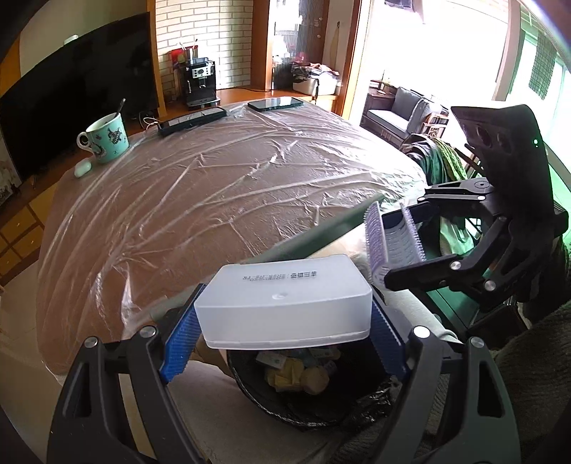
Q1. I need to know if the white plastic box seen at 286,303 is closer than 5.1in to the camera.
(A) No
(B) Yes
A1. B

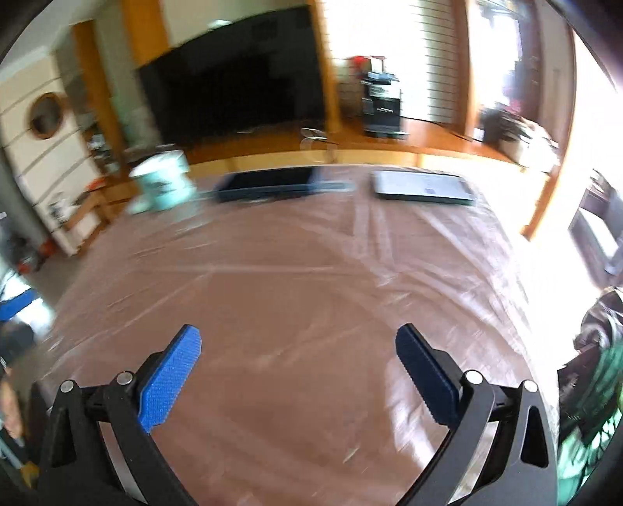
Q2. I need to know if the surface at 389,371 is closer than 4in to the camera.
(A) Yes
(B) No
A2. B

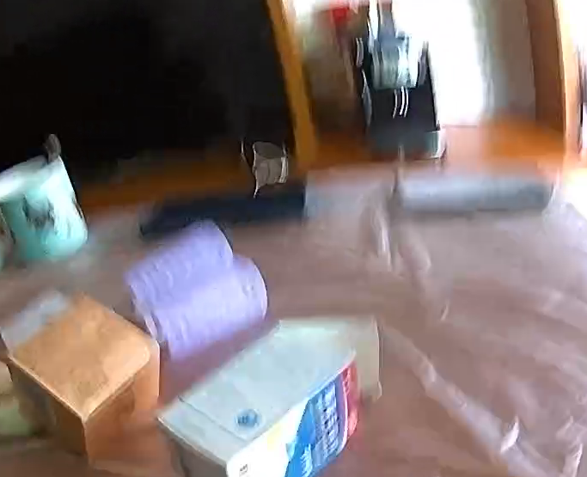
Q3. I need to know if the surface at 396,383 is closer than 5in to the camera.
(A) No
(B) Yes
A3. A

